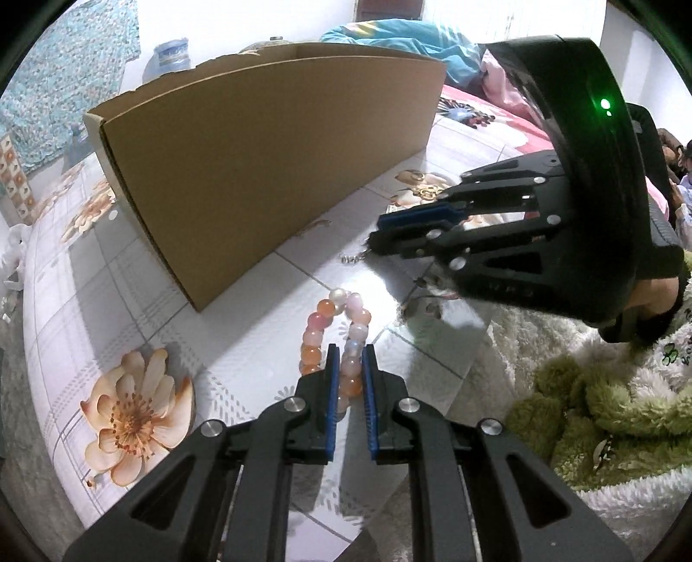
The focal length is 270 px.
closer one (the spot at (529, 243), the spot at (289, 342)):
spot at (529, 243)
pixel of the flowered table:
(242, 358)
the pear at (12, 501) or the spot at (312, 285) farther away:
pear not visible
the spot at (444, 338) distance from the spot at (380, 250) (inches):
2.4
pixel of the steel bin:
not found
